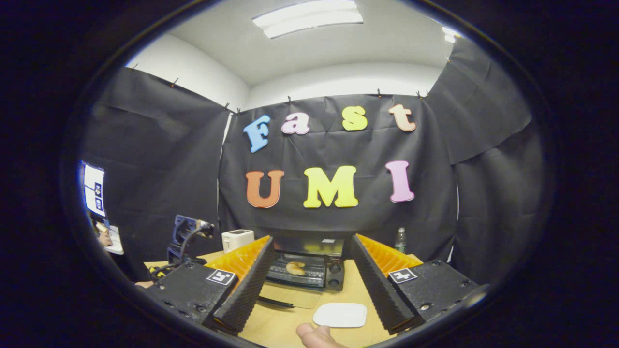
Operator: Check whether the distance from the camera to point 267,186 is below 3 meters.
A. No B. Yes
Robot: B. Yes
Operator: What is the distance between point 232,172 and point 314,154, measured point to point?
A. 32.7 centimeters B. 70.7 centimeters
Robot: B. 70.7 centimeters
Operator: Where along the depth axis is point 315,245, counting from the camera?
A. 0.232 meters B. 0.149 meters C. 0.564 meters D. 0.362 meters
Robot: C. 0.564 meters
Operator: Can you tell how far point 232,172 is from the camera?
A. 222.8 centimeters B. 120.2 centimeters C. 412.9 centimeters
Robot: B. 120.2 centimeters
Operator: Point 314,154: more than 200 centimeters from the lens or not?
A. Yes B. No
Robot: B. No
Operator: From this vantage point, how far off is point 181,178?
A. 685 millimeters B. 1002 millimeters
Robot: B. 1002 millimeters
